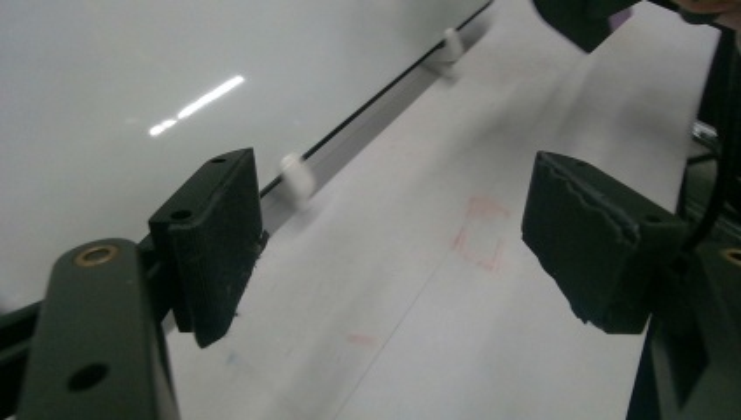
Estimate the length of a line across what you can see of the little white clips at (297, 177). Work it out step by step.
True span: about 2.4 cm
Edge pixels: (289, 155), (307, 201)
Span in pixels = sqrt((307 - 289)^2 + (201 - 155)^2) = 49 px
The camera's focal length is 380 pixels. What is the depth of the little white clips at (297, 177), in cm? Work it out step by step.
Depth = focal length * true span / span in pixels = 380 * 2.4 / 49 = 18.6 cm
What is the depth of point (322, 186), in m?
0.223
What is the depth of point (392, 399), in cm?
16.4
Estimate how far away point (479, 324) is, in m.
0.190
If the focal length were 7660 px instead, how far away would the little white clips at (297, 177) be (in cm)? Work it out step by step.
Depth = focal length * true span / span in pixels = 7660 * 2.4 / 49 = 375.2 cm
